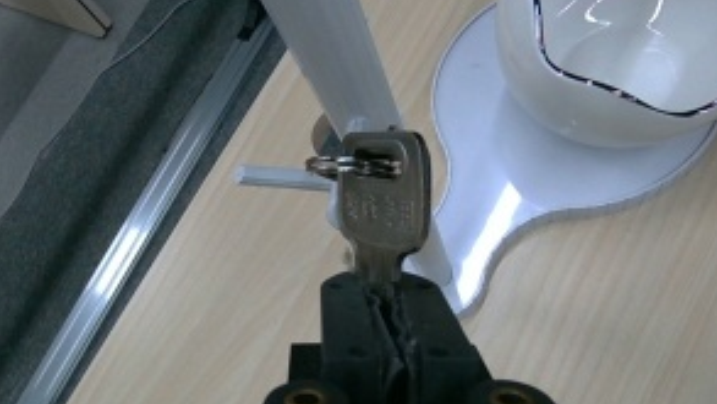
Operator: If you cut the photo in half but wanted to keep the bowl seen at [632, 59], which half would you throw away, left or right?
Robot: left
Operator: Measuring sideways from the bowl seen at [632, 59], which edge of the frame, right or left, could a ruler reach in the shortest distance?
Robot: right
